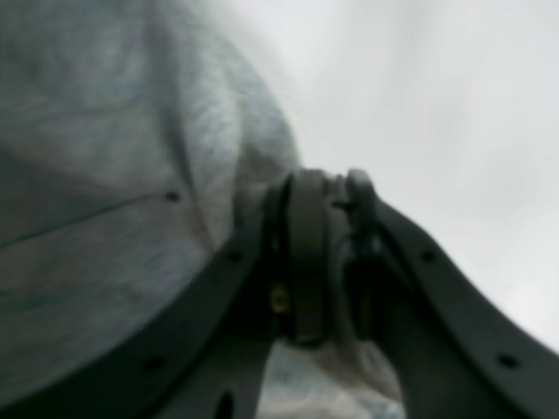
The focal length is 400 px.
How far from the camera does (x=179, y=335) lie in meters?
0.066

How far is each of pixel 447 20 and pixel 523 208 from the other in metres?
0.106

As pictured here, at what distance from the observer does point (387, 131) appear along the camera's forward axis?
7.80 inches

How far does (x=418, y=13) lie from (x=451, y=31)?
0.063ft

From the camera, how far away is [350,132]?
19.8cm

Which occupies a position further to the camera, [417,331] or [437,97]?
[437,97]

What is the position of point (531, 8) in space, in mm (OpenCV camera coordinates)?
(135, -108, 202)

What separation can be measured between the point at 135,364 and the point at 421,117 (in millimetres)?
181

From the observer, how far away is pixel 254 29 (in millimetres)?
198

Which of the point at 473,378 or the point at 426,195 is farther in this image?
the point at 426,195

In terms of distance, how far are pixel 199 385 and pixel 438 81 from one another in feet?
0.625

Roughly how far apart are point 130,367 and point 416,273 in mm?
50

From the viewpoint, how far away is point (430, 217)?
0.197 m

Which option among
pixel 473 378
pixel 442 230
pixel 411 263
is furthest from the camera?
pixel 442 230

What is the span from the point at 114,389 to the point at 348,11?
0.197m

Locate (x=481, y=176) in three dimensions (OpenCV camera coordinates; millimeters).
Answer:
(105, -17, 199)

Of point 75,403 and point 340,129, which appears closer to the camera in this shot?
point 75,403

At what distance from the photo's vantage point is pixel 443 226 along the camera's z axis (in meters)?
0.197

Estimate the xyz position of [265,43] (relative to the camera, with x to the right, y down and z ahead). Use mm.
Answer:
(-6, -80, 198)

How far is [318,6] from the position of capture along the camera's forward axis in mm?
200

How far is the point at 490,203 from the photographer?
0.198 meters

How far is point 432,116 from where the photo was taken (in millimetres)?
199

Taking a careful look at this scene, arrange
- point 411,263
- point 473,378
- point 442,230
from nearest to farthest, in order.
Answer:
point 473,378
point 411,263
point 442,230
